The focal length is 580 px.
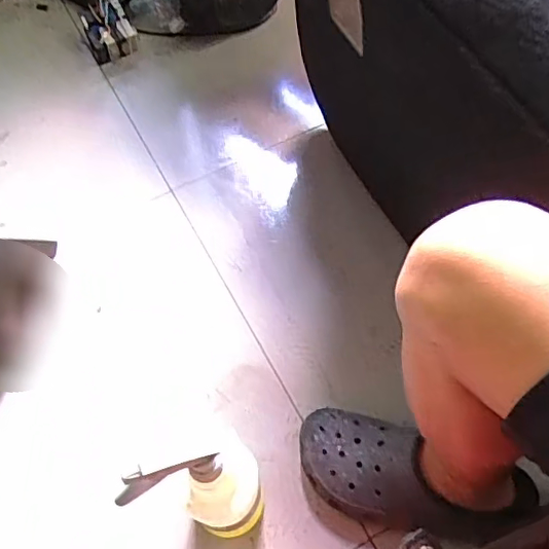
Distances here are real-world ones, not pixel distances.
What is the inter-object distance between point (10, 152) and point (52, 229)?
180 millimetres

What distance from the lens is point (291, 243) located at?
2.863 feet

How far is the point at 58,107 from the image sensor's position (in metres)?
1.062

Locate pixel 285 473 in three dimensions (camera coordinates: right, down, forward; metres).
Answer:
(0.014, 0.254, 0.744)

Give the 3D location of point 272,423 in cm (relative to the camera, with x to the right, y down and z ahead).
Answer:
(-0.2, 19.8, 77.5)

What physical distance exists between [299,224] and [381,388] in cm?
27.7

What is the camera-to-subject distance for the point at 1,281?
2.512 ft

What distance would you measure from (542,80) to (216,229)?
564mm

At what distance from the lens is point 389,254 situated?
86.9 centimetres

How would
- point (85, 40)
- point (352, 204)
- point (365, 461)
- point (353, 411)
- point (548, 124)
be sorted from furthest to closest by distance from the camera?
point (85, 40) → point (352, 204) → point (353, 411) → point (365, 461) → point (548, 124)

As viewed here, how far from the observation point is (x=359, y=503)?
687mm

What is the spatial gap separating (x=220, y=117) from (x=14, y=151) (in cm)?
36.2

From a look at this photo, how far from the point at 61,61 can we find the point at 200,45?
0.890ft

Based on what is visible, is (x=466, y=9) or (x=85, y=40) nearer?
(x=466, y=9)

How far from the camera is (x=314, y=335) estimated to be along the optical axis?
82.2 centimetres

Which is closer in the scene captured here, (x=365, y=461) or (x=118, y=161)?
(x=365, y=461)

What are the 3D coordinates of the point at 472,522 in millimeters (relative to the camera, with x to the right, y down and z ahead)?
(228, 286, 673)

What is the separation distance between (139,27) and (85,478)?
2.769ft

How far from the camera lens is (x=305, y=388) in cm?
79.2

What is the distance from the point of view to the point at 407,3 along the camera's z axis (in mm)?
518

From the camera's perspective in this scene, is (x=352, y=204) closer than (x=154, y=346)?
No

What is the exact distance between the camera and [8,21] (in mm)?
1207

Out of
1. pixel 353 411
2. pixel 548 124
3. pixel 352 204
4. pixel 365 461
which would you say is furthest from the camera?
pixel 352 204
